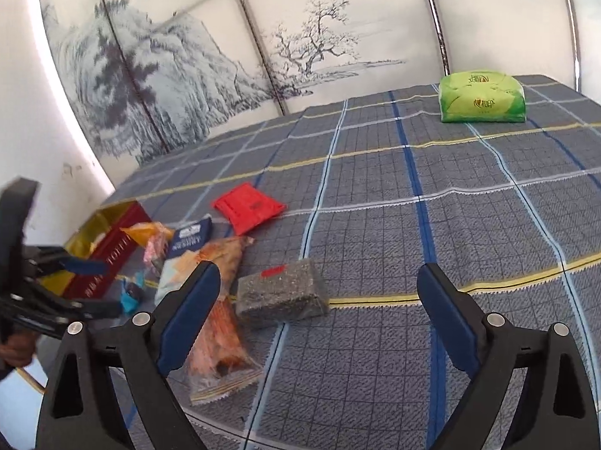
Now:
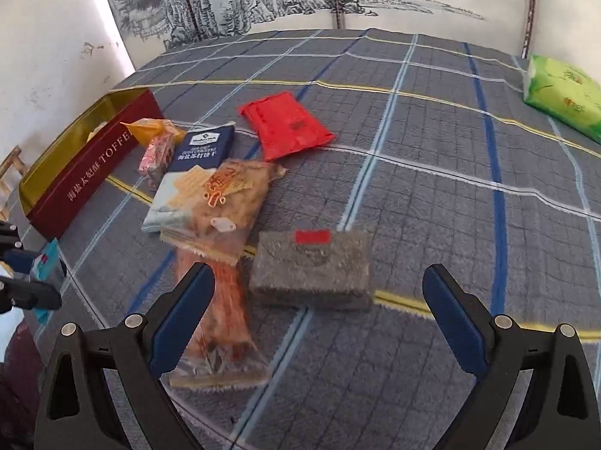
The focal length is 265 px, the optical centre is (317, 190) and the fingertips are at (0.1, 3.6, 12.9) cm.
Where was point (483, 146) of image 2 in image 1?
[405, 173]
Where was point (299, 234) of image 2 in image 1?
[264, 272]
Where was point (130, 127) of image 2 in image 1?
[128, 231]
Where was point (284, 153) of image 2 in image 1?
[249, 227]
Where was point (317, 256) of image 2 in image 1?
[277, 282]
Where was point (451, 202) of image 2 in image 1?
[380, 223]
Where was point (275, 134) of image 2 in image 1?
[241, 216]
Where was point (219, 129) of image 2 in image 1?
[200, 222]
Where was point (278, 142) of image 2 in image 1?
[244, 221]
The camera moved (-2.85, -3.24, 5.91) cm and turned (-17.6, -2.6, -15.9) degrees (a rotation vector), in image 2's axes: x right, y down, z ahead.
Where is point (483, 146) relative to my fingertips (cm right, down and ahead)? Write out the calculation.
Match in image 1: (405, 173)
Lens distortion: too large to triangulate
Depth ≈ 20.2 cm
Right of the camera ≈ 15.0 cm
Down from the camera ≈ -4.0 cm
Offset = (right, down, depth) - fingertips = (15.0, -4.0, 20.2) - (0.1, 3.6, 12.9) = (14.9, -7.6, 7.3) cm
If I closed now, would that point be between the fingertips? no
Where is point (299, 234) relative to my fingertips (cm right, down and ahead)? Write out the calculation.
Match in image 1: (264, 272)
Lens distortion: small
Corrected for the turn = (264, 272) rotated by (17.6, 2.6, 15.9) degrees = (270, 174)
Shift in y = 174 - 234 = -60 px
Pixels from centre = 174 - 190 = -16 px
Depth = (focal length * move down - pixels from centre * move ahead) / shift = (265 * (-3.24) - (-16) * 5.91) / (-60) = (-858.6 - (-94.56)) / (-60) = -764.04 / (-60) = 12.7 cm
Right of the camera = (x - centre x) * depth / focal length = (299 - 317) * 12.7 / 265 = -0.9 cm
Down from the camera = (y - centre y) * depth / focal length = (234 - 190) * 12.7 / 265 = 2.1 cm
Offset = (right, down, depth) - fingertips = (-0.9, 2.1, 12.7) - (0.1, 3.6, 12.9) = (-1.0, -1.5, -0.2) cm
If I closed now, would that point be between the fingertips? maybe
